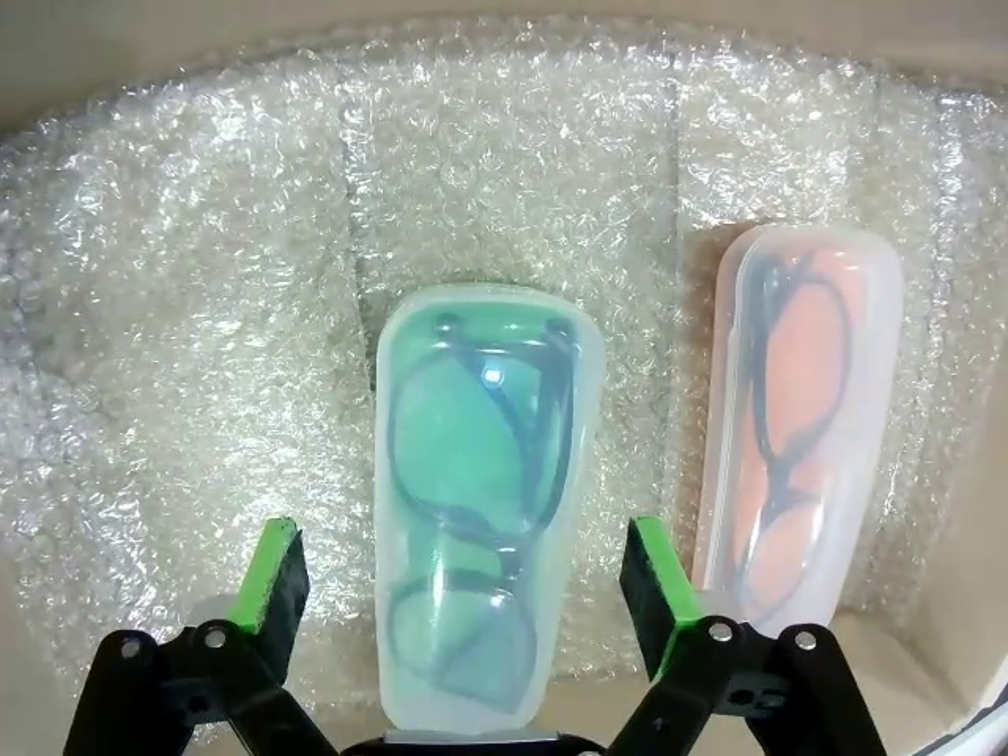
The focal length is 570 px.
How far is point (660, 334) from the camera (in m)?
0.165
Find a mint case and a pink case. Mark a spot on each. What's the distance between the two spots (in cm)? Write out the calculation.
Mint case: at (481, 504), depth ≈ 15.3 cm
Pink case: at (796, 427), depth ≈ 16.0 cm
Difference in the image plane ≈ 9.8 cm
Depth difference = 16.0 − 15.3 = 0.7 cm
Distance = √(difference in the image plane² + depth difference²) = √(9.8² + 0.7²) = 9.8 cm
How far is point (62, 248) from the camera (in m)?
0.131
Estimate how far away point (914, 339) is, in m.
0.167
